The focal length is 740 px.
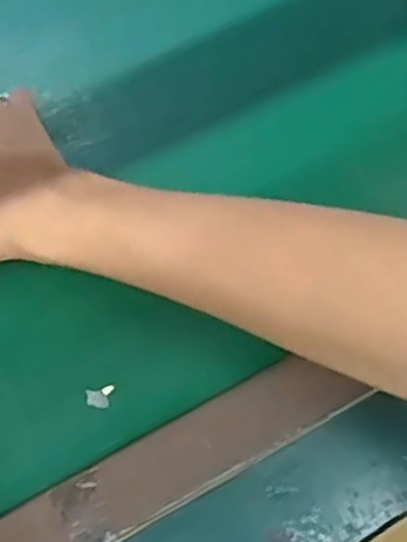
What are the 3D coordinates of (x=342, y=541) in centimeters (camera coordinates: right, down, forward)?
(7.2, 13.9, 39.9)

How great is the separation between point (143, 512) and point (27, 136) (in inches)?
8.60

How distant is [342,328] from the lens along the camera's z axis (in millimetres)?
328

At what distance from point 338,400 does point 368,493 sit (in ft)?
0.163

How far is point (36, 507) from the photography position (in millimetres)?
404

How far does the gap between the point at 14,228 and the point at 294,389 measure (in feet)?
0.581

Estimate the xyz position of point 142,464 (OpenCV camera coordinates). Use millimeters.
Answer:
(-34, 104, 411)

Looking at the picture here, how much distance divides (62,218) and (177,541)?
18.0 cm

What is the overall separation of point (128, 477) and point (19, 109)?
22.3 centimetres

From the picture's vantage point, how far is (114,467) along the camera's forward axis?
40.9 centimetres

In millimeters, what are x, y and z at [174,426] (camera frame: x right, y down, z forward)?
(-16, 85, 416)

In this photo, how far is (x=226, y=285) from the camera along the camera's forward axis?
1.125 feet

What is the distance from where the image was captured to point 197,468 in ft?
1.353

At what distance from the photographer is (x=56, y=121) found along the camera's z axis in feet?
1.639

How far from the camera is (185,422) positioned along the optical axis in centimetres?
41.7

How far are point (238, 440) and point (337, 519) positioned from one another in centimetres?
6.5

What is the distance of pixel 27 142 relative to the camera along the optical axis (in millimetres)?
419

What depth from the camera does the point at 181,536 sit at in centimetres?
40.1
